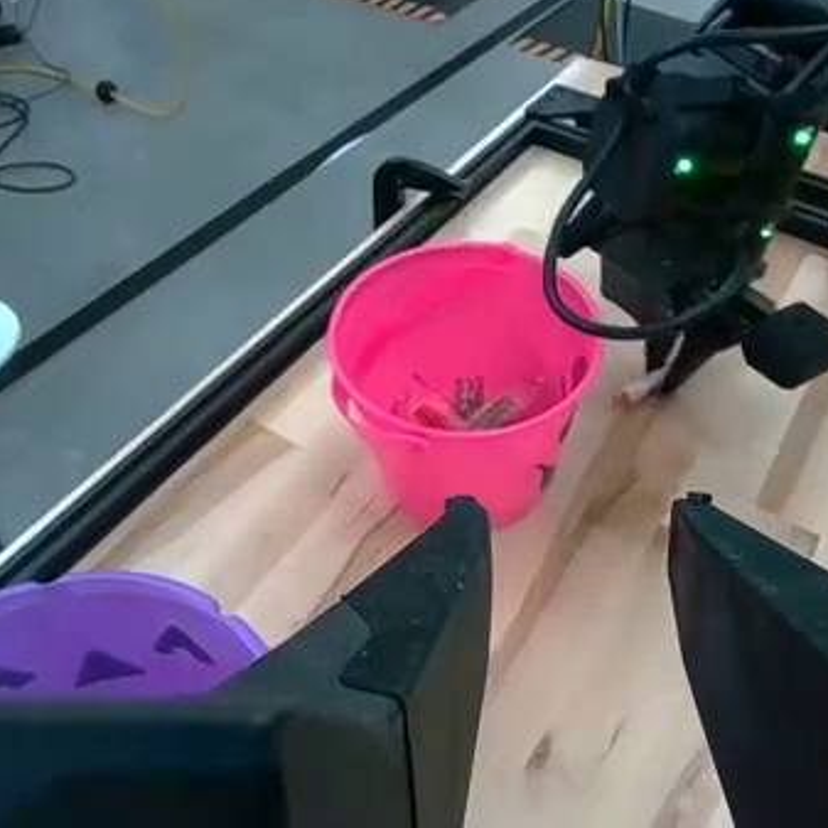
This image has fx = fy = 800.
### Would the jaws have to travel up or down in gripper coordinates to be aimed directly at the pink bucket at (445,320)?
To aim directly at the pink bucket at (445,320), the end effector must shift, in its own frame, down.

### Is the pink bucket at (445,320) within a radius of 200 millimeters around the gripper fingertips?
No.

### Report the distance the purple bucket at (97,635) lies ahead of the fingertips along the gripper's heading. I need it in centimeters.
Something like 17.0 centimeters.

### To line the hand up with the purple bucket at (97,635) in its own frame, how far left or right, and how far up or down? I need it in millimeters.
Move the gripper 178 millimeters to the left and 146 millimeters down.

